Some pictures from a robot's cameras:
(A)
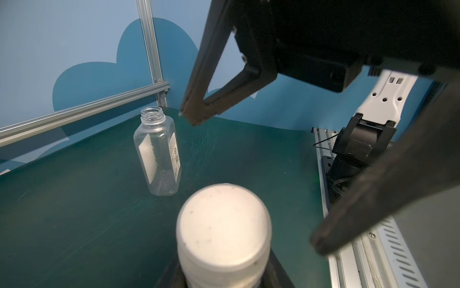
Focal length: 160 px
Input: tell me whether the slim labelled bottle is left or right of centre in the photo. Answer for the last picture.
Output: Left
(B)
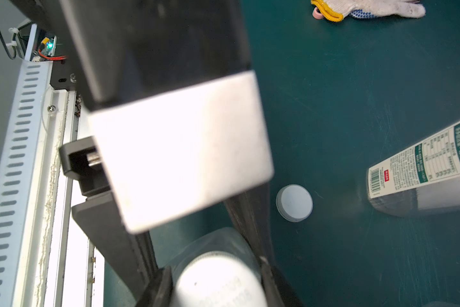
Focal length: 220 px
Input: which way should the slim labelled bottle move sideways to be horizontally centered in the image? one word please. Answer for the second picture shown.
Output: Left
